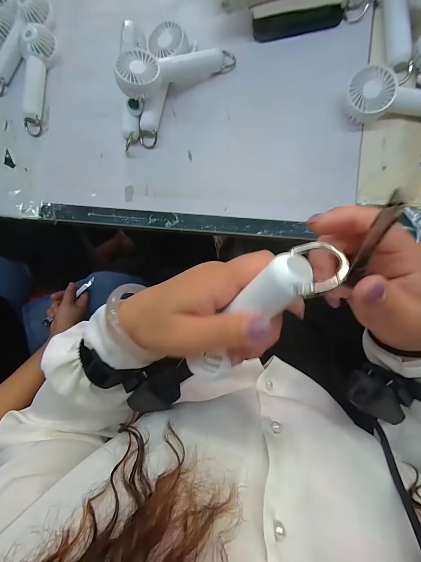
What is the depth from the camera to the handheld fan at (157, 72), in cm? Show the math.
Opposite edges: (114, 66), (232, 66)
Actual size parallel to the image plane ≈ 16.1 cm
Apparent size = 232 - 114 = 118 px
Focal length ≈ 260 px
Depth = focal length · actual size / apparent size = 260 · 16.1 / 118 = 35.5 cm
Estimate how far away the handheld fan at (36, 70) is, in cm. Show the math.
Opposite edges: (41, 24), (33, 136)
Actual size parallel to the image plane ≈ 17.3 cm
Apparent size = √((41 - 33)² + (136 - 24)²) = 112 px
Depth = focal length · actual size / apparent size = 260 · 17.3 / 112 = 40.2 cm
